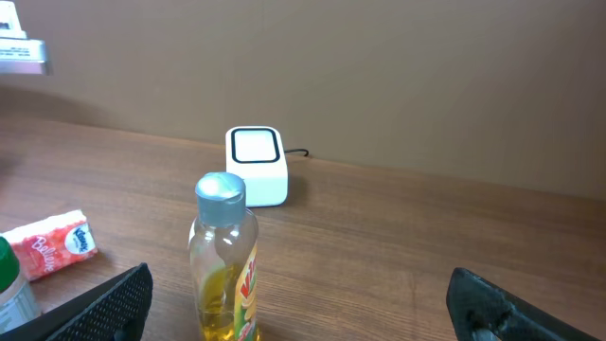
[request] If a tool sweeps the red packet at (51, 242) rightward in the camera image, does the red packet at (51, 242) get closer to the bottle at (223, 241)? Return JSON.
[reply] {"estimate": "yes"}
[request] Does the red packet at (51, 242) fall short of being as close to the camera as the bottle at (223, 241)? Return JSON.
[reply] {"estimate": "yes"}
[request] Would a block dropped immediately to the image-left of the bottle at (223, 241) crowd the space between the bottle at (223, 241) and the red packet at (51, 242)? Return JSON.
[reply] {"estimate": "yes"}
